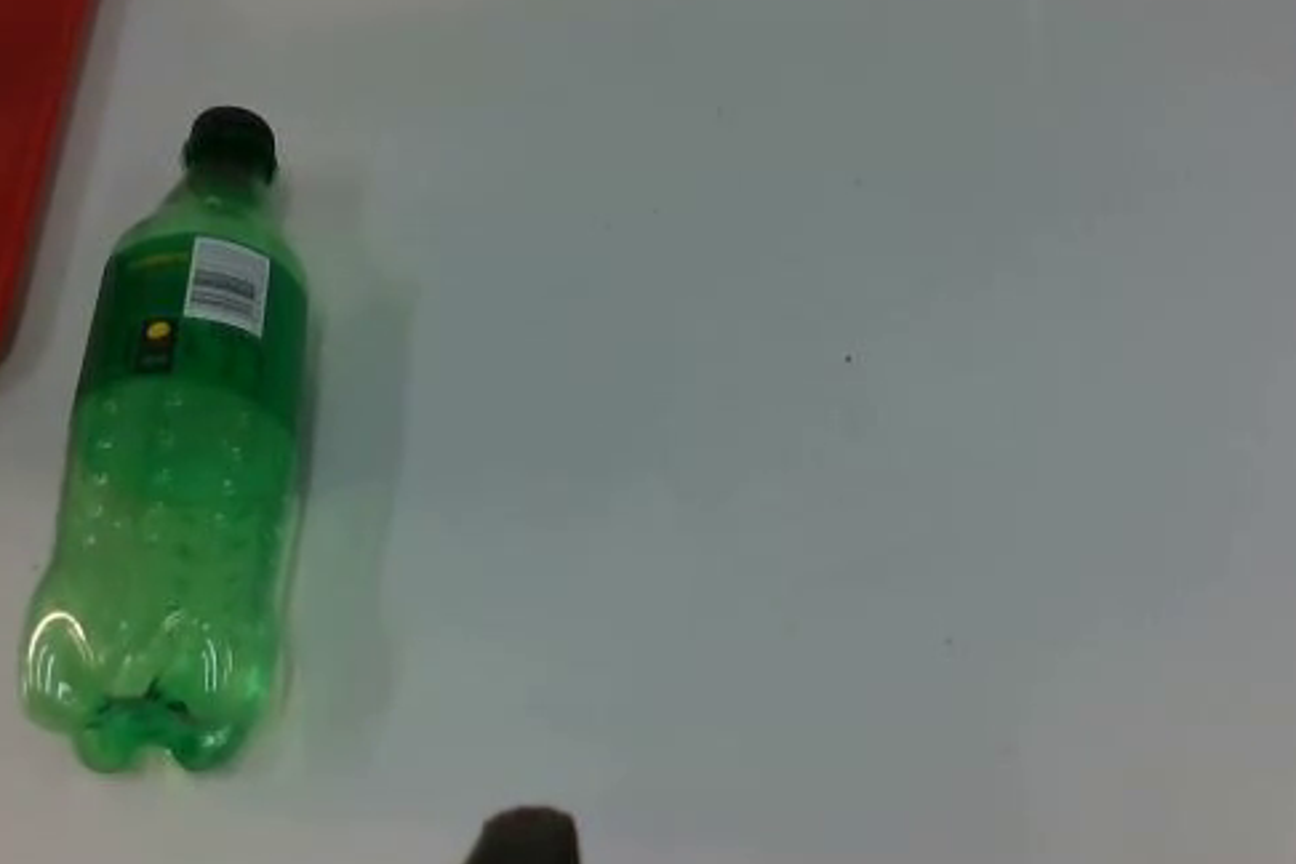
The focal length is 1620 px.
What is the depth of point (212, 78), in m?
0.643
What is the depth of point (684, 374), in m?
0.531
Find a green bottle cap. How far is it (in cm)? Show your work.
Pixel: (230, 134)
Edge pixels: (191, 133), (272, 147)
Size in pixels = sqrt((272 - 191)**2 + (147 - 133)**2) = 82 px
Physical size ~ 2.7 cm
Depth = focal length * physical size / size in pixels = 1620 * 2.7 / 82 = 53.3 cm
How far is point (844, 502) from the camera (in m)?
0.495
